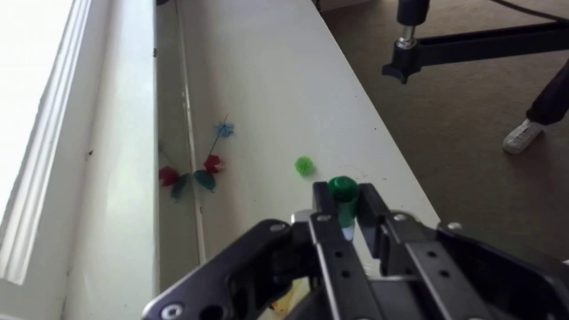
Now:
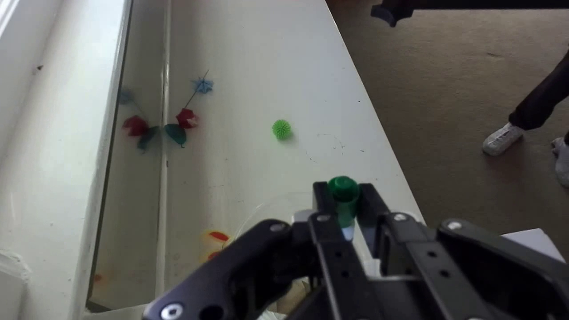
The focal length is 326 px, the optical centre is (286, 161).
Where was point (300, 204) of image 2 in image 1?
hidden
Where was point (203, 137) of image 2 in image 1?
[230, 180]
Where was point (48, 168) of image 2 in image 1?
[113, 251]
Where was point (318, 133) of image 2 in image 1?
[339, 165]
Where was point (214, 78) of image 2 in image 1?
[234, 120]
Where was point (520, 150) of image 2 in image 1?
[543, 145]
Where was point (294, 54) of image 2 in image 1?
[307, 88]
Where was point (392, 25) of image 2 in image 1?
[403, 82]
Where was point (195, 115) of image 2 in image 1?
[221, 160]
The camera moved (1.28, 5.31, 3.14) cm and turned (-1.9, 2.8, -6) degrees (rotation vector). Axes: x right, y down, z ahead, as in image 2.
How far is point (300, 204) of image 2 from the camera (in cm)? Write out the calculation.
In image 1: hidden, so can't triangulate
Estimated depth ~ 58.2 cm
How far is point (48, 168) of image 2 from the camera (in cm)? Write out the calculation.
In image 1: (113, 251)
Lens distortion: small
With the camera's turn undone = (113, 251) rotated by (1.9, -2.8, 6) degrees = (85, 222)
Parallax in y = 222 - 168 = 54 px
Pixels from centre = 222 - 161 = 61 px
Depth = (focal length * move down - pixels from centre * move ahead) / parallax = (326 * 5.31 - 61 * 3.14) / 54 = (1731.06 - 191.54) / 54 = 1539.52 / 54 = 28.5 cm
